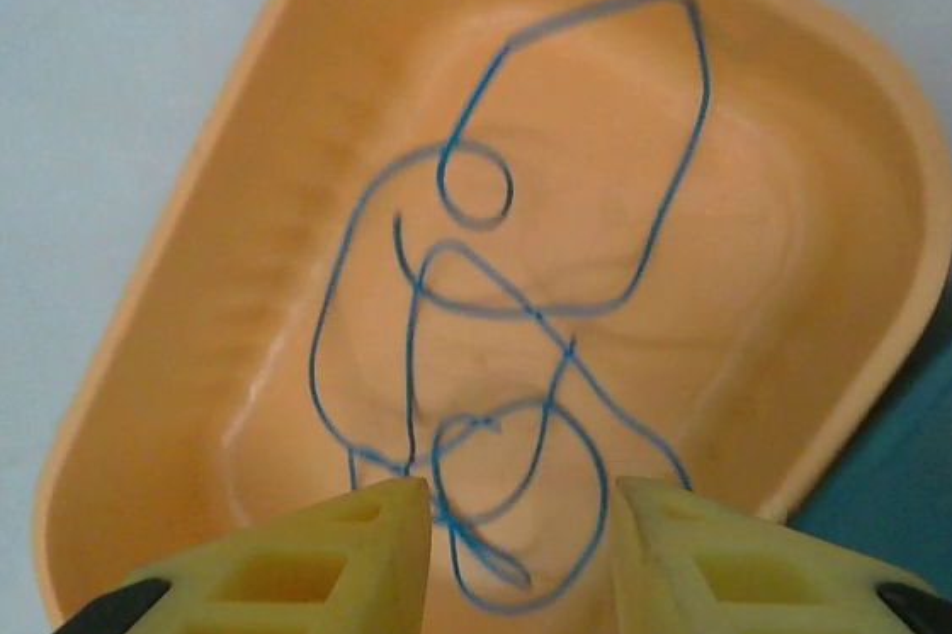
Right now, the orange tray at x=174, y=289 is 13 cm from the gripper tips.
